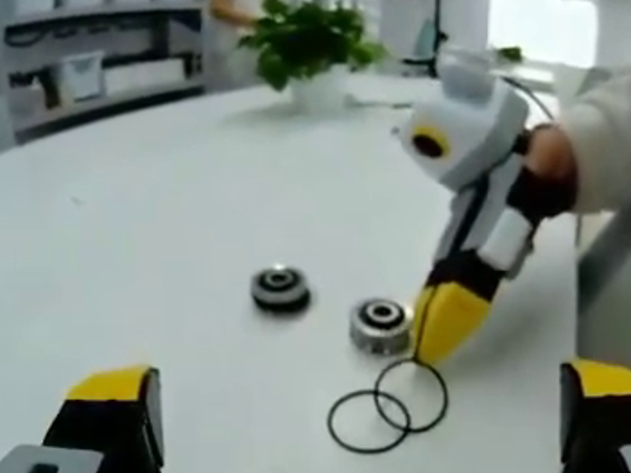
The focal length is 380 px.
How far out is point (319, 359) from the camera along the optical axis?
0.766 ft

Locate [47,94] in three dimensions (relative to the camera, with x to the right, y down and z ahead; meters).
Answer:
(-1.745, -0.834, 1.875)

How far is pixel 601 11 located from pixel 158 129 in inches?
212.12

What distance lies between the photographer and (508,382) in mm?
202

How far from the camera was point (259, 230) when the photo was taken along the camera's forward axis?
1.264 ft

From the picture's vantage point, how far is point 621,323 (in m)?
0.250

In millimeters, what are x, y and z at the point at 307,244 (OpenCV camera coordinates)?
(-8, 8, 361)

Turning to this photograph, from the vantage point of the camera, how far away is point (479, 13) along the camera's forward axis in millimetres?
4172

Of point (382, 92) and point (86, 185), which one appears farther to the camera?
point (382, 92)

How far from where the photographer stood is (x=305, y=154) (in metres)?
0.607

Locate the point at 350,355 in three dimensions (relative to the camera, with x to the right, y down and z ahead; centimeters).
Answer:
(2.1, 7.6, 23.5)

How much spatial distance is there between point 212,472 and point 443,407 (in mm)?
129

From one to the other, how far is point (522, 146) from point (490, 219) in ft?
0.206

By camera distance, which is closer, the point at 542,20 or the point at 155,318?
the point at 155,318

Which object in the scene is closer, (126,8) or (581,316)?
(581,316)

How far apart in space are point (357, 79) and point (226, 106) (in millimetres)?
732

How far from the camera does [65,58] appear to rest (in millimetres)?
1705

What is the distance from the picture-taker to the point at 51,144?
780 millimetres

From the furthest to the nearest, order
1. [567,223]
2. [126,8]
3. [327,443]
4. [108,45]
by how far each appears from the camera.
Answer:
[108,45]
[126,8]
[567,223]
[327,443]

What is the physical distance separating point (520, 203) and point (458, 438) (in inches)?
5.37

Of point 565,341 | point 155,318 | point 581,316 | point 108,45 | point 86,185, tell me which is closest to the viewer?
point 565,341

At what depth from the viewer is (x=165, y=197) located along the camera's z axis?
18.33 inches

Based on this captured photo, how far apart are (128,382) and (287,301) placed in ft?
0.566
